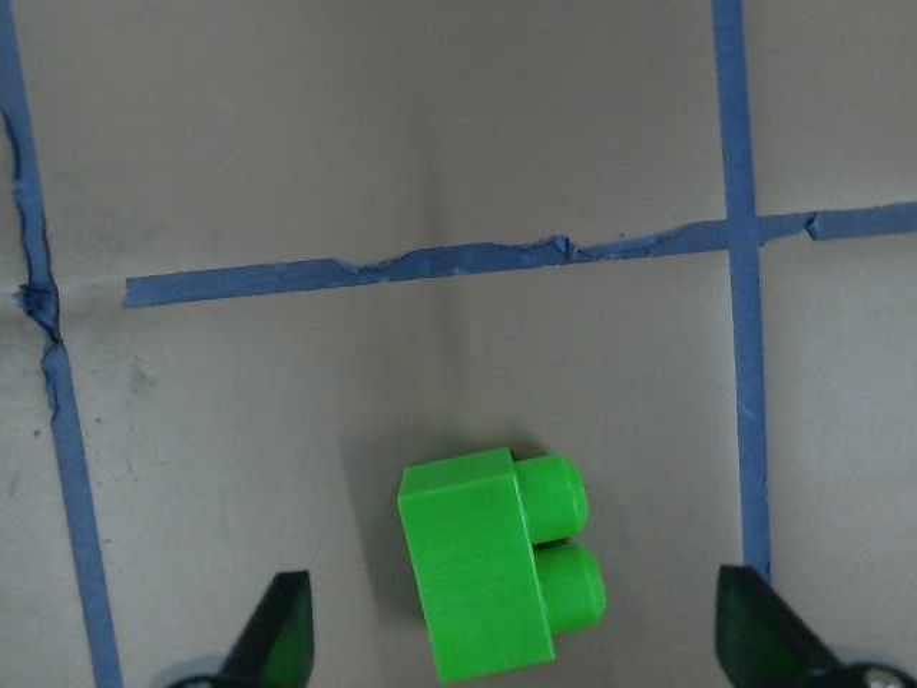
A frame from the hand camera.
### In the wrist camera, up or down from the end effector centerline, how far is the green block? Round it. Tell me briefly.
The green block is 3 centimetres down.

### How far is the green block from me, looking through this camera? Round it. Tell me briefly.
The depth is 21 centimetres.

